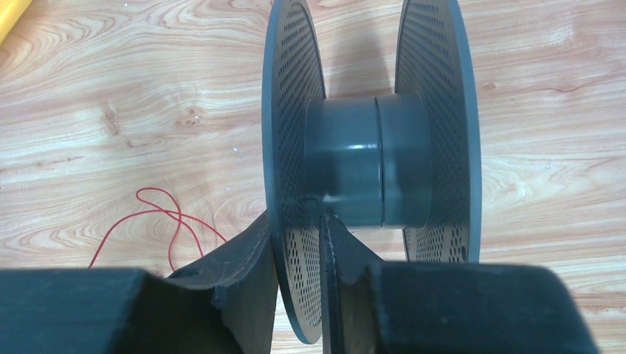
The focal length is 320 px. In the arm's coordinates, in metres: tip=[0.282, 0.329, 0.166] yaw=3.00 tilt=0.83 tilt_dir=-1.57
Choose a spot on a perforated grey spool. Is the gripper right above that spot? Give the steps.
Perforated grey spool: at (433, 64)
Where the gripper would land: (297, 213)
Offset right in the picture ≈ 0.060 m
Offset up in the picture ≈ 0.065 m
Picture right, in the arm's axes = (cos(yaw), sin(yaw)) = (cos(3.00), sin(3.00)) = (-0.990, 0.141)
Picture up, in the arm's axes = (-sin(yaw), cos(yaw)) = (-0.141, -0.990)
Move = offset right × picture right + offset up × picture up = 0.060 × (-0.990, 0.141) + 0.065 × (-0.141, -0.990) = (-0.069, -0.056) m
Target = tip + move = (0.282, 0.329) + (-0.069, -0.056) = (0.213, 0.273) m
Distance to move = √((-0.069)² + (-0.056)²) = 0.089 m
Lined up (within 0.02 m)? 0.089 ≥ 0.02, so no
